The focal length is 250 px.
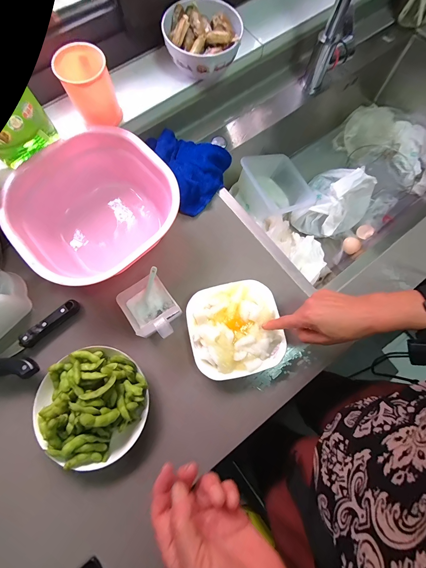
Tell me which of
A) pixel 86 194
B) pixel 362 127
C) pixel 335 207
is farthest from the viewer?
pixel 362 127

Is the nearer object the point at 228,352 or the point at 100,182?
the point at 228,352

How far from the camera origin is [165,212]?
0.504m

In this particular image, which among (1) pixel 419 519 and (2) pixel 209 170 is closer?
(1) pixel 419 519

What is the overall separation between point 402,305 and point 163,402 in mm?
389

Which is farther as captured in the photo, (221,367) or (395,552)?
(221,367)

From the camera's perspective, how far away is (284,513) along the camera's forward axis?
0.415 meters

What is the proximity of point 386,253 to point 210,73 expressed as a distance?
1.633 feet

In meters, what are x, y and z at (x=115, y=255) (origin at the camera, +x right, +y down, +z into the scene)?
(-0.194, -0.056, 0.503)

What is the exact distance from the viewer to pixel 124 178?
0.508 meters

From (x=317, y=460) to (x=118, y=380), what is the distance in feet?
1.011

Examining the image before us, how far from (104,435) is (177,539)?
8.79 inches

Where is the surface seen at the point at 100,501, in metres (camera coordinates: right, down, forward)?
(-0.246, 0.476, 0.555)

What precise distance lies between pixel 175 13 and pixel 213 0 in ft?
0.253

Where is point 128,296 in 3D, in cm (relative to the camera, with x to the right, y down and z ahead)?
(-15.0, 2.1, 45.1)

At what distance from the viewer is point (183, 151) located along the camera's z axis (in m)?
0.534

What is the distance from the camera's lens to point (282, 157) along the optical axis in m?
0.678

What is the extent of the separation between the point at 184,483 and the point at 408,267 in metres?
0.537

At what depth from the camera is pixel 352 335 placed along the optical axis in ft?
1.129

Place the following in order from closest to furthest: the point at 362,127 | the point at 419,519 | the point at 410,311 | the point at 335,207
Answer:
1. the point at 419,519
2. the point at 410,311
3. the point at 335,207
4. the point at 362,127

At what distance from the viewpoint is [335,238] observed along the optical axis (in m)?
0.705

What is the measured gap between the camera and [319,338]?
1.216 ft

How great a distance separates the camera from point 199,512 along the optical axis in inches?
9.51
